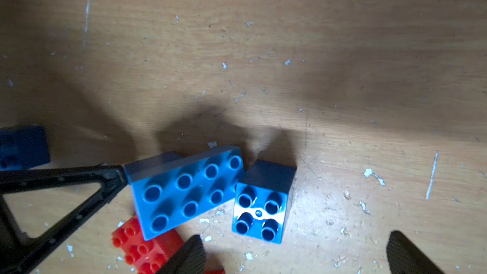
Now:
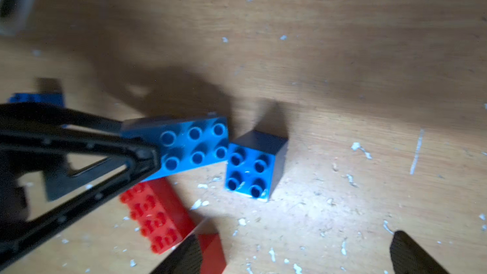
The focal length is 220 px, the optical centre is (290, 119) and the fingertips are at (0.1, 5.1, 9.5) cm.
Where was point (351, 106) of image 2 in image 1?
[362, 132]
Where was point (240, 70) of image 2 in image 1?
[242, 97]
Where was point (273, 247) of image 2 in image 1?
out of view
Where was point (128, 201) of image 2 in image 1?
[123, 244]
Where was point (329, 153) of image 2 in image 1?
[340, 181]
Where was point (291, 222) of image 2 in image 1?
[302, 254]
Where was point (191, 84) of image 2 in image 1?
[188, 113]
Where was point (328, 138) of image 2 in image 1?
[339, 165]
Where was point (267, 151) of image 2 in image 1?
[277, 188]
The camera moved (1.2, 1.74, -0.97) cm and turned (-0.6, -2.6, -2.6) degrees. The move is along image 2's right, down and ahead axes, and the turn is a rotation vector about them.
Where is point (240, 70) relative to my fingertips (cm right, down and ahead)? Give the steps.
Same point in image 1: (242, 97)
Lens distortion: small, but non-square pixels can throw off triangulation
Depth by eye ≈ 17.1 cm
Right of the camera ≈ -3.9 cm
Down from the camera ≈ -3.6 cm
From the fingertips = (right, down, depth) - fingertips = (-3.9, -3.6, 17.1) - (0.1, 5.1, 9.5) = (-4.0, -8.7, 7.6) cm
Is that point where the fingertips would close? no
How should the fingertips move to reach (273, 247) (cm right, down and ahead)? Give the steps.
Same point in image 1: out of view, so can't triangulate
Depth by eye ≈ 18.8 cm
Right of the camera ≈ -1.5 cm
Down from the camera ≈ 10.2 cm
From the fingertips = (right, down, depth) - fingertips = (-1.5, 10.2, 18.8) - (0.1, 5.1, 9.5) = (-1.6, 5.1, 9.3) cm
Is that point where the fingertips would close? no
